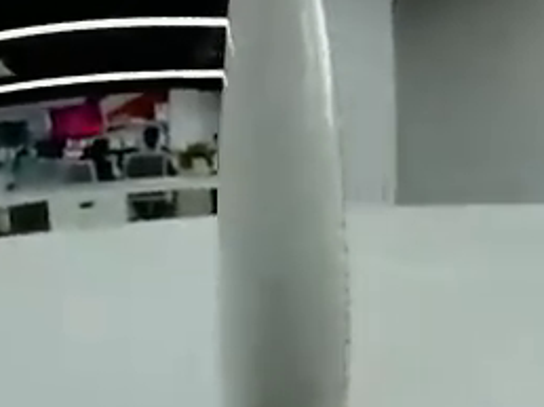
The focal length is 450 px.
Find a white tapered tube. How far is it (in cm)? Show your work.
Pixel: (281, 197)
Endpoints: (219, 183), (339, 181)
Apparent span = √((339 − 219)² + (183 − 181)²) = 120 px
True span ≈ 2.4 cm
Distance from the camera = focal length × true span ÷ apparent span = 450 × 2.4 ÷ 120 = 9.0 cm
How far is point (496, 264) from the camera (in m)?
0.499
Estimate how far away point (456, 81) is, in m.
3.120
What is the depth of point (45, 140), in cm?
442.2
